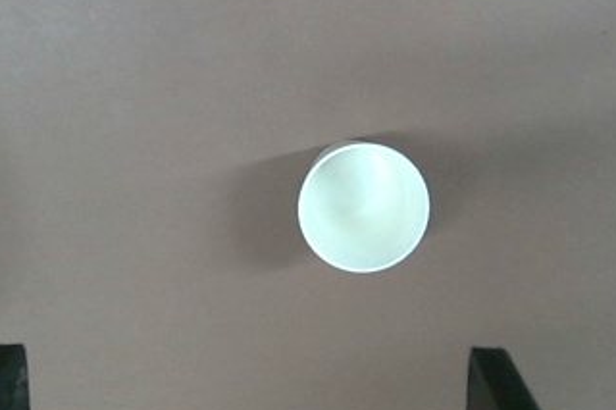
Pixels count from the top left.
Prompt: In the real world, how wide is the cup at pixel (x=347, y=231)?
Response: 7.9 centimetres

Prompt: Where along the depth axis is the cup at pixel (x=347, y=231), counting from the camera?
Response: 47.3 centimetres

